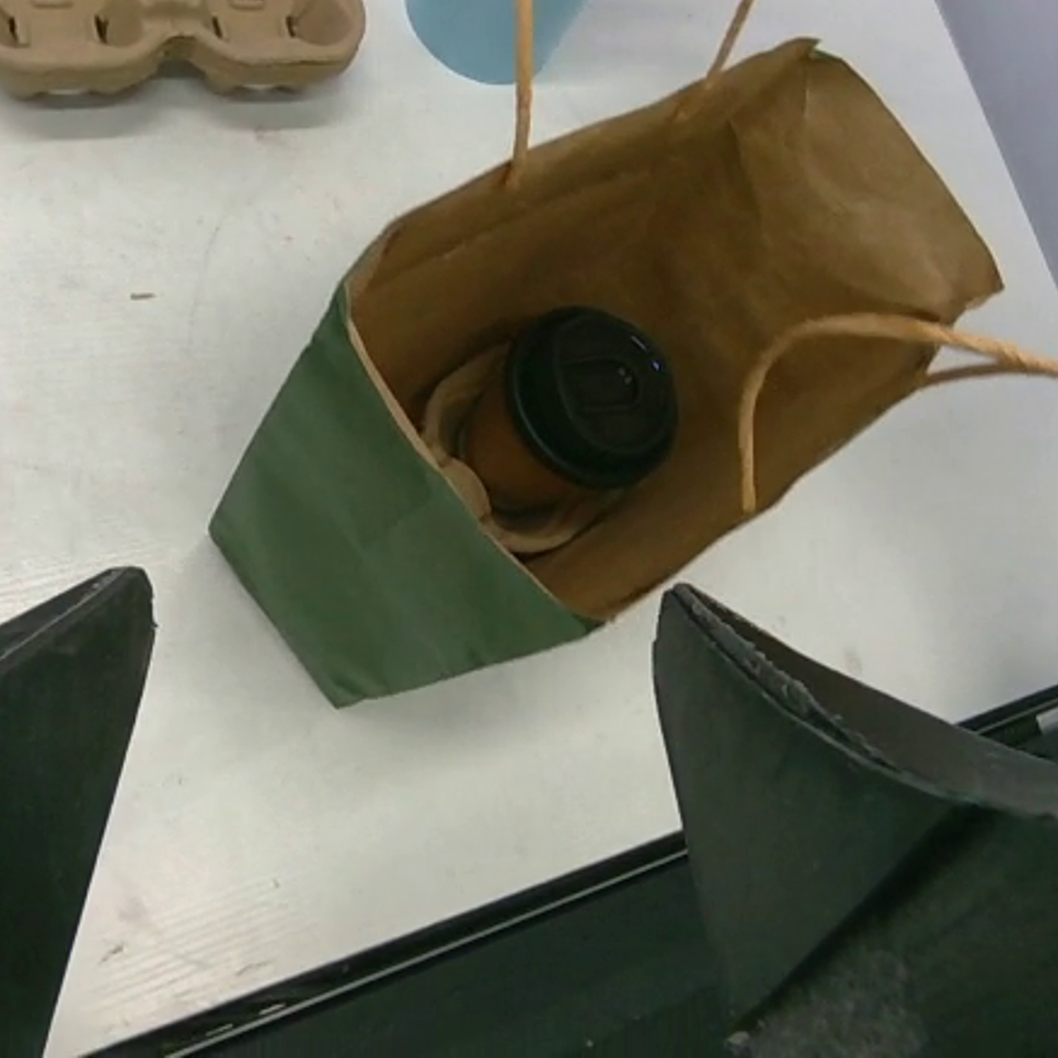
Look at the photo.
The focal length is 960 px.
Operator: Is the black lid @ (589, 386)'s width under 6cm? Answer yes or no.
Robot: no
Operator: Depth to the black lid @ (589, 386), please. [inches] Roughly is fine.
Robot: 17in
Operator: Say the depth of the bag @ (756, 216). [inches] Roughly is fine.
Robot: 15in
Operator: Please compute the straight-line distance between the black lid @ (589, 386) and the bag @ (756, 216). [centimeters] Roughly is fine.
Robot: 10cm
